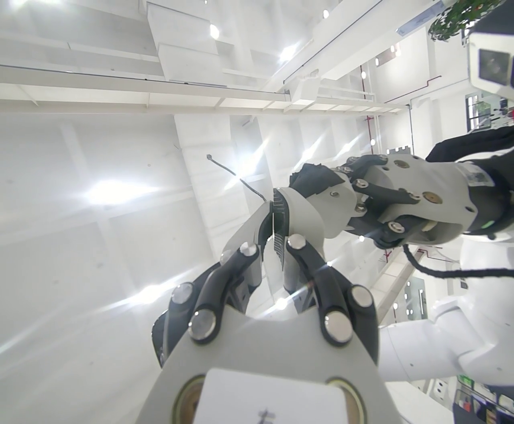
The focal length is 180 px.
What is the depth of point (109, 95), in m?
3.375
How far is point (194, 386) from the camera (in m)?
0.049
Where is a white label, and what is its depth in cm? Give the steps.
Location: (233, 396)
Opposite edges: (200, 396), (344, 396)
Span in pixels = 344 - 200 = 144 px
True span ≈ 3.7 cm
Distance from the camera = focal length * true span / span in pixels = 180 * 3.7 / 144 = 4.6 cm
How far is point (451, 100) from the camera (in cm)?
539.7
